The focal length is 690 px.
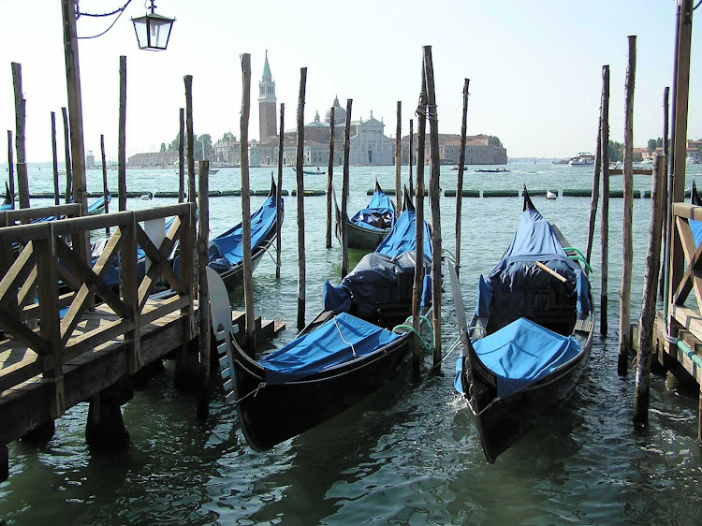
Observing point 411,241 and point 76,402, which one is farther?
point 411,241

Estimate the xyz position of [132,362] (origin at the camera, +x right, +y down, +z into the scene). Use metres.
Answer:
(-0.98, 0.45, 3.12)

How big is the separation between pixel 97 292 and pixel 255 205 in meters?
18.4

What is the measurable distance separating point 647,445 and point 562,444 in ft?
1.34

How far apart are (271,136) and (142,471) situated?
75.6 metres

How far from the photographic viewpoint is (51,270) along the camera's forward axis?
2525mm

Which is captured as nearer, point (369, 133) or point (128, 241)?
point (128, 241)

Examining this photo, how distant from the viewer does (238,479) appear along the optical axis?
3156 millimetres

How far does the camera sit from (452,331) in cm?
558

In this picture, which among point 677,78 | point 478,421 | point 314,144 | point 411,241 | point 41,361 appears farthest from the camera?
point 314,144

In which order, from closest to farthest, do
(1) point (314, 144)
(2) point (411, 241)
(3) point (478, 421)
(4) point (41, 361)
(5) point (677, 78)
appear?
(4) point (41, 361)
(3) point (478, 421)
(5) point (677, 78)
(2) point (411, 241)
(1) point (314, 144)

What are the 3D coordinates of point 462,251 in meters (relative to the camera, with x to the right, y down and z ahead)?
(1.72, -0.18, 10.68)

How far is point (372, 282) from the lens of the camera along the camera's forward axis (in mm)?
5129

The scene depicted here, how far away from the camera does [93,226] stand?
9.18 ft

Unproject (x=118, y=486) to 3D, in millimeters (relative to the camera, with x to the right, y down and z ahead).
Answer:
(-1022, 981, 3051)

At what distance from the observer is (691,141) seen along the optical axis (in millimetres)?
71000

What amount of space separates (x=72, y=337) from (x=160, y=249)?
1.87ft

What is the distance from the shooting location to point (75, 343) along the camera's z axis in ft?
8.94

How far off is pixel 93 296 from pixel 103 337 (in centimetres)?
19

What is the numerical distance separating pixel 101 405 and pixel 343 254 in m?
4.25

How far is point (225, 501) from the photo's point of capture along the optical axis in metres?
2.97

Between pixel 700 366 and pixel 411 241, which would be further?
pixel 411 241

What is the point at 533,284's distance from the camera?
4.77 m
